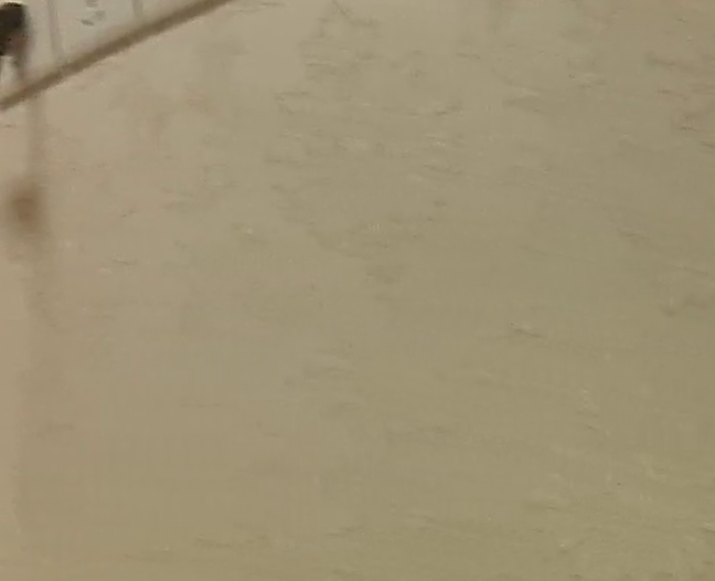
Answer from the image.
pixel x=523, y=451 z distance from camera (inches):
20
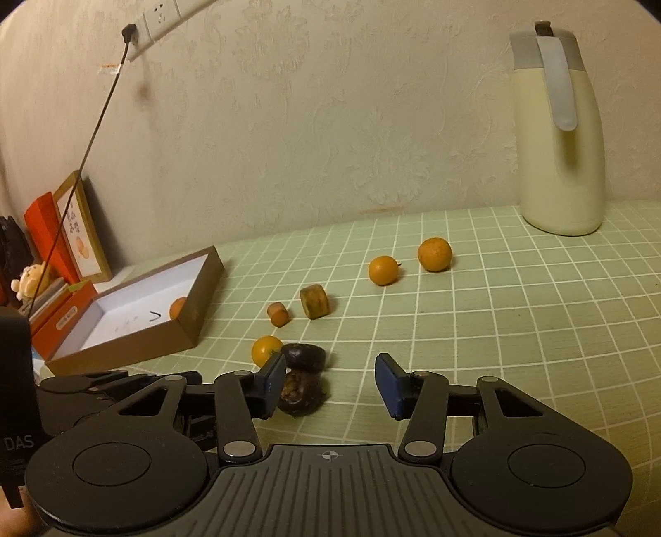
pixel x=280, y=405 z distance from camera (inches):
9
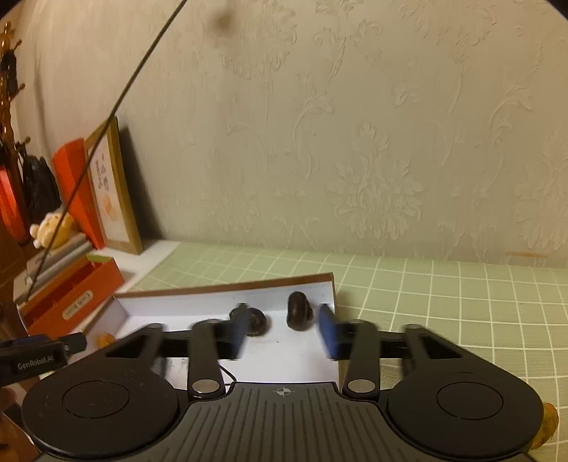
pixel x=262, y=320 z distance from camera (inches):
11
